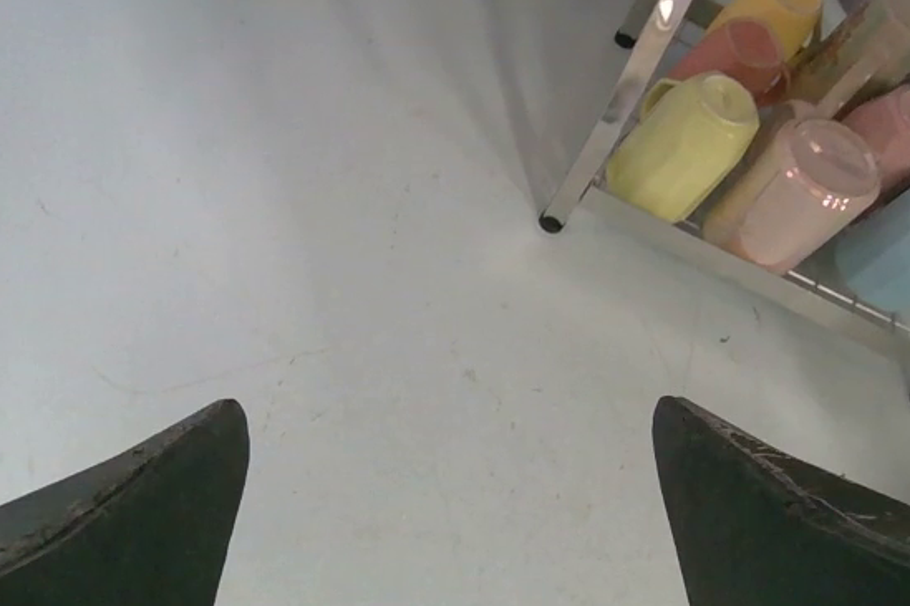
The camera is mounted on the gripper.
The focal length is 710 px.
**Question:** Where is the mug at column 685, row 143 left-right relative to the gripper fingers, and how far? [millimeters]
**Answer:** 176 millimeters right.

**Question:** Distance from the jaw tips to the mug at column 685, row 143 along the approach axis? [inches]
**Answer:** Approx. 14.2 inches.

